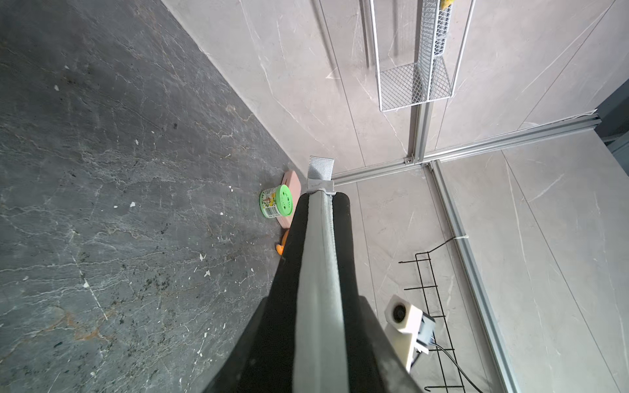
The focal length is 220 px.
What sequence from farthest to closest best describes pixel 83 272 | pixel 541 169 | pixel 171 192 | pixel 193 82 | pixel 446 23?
pixel 541 169
pixel 446 23
pixel 193 82
pixel 171 192
pixel 83 272

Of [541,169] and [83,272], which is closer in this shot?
[83,272]

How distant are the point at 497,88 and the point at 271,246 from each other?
67.7cm

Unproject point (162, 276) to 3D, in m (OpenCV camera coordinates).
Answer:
(-0.176, 0.097, 0.256)

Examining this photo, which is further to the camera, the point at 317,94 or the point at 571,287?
the point at 571,287

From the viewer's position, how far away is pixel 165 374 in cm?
23.9

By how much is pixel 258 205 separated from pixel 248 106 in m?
0.22

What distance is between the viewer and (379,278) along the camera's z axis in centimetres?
74.8

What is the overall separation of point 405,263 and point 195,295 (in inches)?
25.59

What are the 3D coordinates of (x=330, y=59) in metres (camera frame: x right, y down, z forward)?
(0.036, -0.254, 0.464)

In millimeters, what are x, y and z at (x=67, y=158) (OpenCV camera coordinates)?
(-220, -24, 196)

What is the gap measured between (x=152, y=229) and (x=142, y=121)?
0.409ft

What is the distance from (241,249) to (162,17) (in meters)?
0.36

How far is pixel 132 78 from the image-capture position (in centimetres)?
26.7

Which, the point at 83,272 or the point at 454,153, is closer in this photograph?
the point at 83,272

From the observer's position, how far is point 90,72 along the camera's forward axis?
0.742ft

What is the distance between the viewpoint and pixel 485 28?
0.43m

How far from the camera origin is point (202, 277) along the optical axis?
1.013ft

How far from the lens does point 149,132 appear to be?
10.81 inches

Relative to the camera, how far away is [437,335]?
640 mm

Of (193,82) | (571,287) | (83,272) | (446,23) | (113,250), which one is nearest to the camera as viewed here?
(83,272)

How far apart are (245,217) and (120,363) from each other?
25.2 centimetres

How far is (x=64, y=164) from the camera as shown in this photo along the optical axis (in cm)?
19.4
